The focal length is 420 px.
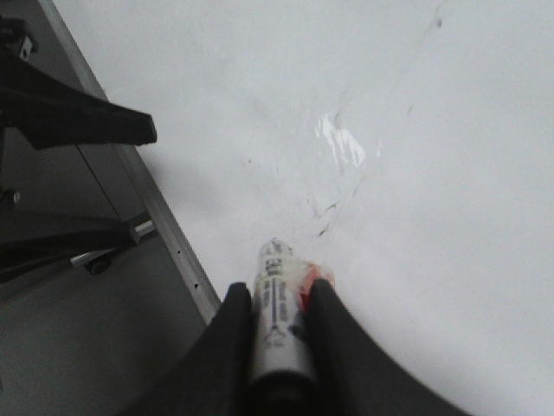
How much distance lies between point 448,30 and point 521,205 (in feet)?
0.310

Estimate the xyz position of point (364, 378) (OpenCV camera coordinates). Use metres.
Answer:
(0.014, 0.029, 0.069)

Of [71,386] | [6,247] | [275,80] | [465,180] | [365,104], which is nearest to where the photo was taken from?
[6,247]

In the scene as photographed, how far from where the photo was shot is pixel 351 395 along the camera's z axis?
0.064 m

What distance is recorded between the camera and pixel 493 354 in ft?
0.618

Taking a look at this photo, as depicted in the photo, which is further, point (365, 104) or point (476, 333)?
point (365, 104)

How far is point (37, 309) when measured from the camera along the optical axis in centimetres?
120.5

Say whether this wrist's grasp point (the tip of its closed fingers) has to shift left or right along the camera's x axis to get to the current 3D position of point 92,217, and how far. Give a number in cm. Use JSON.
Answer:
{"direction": "left", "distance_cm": 8.8}

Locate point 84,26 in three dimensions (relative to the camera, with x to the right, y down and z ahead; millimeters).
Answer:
(-224, -197, 489)

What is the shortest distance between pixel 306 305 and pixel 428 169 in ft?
0.449

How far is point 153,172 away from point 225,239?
0.111 metres

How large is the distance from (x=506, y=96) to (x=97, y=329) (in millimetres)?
1207

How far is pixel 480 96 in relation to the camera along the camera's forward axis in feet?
0.666

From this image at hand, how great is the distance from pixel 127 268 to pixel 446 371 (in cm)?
120.3

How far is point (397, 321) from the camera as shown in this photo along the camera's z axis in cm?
21.7

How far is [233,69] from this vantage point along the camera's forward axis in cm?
31.7

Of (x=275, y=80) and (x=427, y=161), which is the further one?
(x=275, y=80)

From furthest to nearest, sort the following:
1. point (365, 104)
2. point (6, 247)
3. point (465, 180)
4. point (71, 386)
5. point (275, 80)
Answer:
point (71, 386) → point (275, 80) → point (365, 104) → point (465, 180) → point (6, 247)

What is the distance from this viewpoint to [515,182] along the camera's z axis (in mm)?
190

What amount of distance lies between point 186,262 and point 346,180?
0.477ft

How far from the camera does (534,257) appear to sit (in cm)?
18.3

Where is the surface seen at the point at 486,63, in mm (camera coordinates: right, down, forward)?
(98, -64, 203)

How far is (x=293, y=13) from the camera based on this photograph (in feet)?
0.932

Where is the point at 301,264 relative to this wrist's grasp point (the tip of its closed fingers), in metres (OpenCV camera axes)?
(0.012, 0.008, 0.136)

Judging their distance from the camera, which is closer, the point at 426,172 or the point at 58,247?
the point at 58,247

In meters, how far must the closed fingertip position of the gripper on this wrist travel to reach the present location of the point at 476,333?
0.120

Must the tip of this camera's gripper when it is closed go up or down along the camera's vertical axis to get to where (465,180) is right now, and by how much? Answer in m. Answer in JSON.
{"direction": "up", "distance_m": 0.041}
